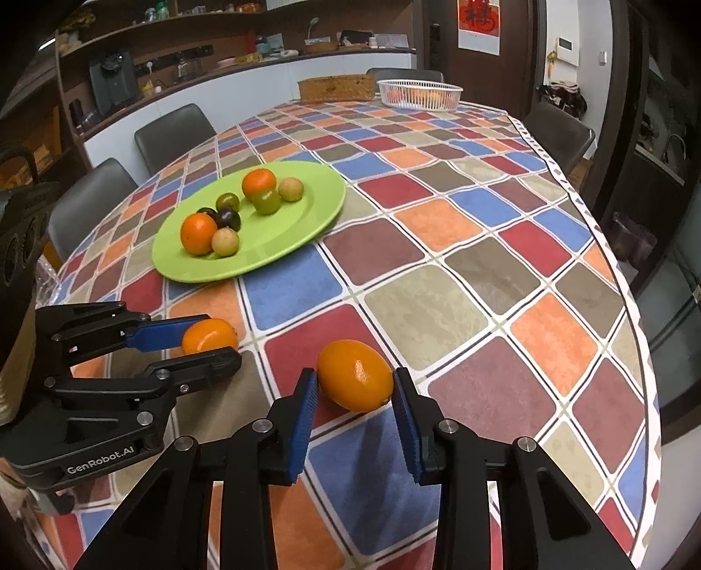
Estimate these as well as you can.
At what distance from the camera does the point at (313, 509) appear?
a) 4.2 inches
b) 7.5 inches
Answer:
a) 4.2 inches
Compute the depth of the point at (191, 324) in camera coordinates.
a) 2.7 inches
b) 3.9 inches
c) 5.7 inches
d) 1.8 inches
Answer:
c) 5.7 inches
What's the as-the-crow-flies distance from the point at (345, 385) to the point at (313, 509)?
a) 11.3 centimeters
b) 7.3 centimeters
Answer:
b) 7.3 centimeters
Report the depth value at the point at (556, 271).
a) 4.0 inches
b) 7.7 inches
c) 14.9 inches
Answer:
b) 7.7 inches
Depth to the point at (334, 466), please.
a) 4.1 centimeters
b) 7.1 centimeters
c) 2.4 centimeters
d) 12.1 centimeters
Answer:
d) 12.1 centimeters
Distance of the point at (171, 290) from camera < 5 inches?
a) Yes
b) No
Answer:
b) No
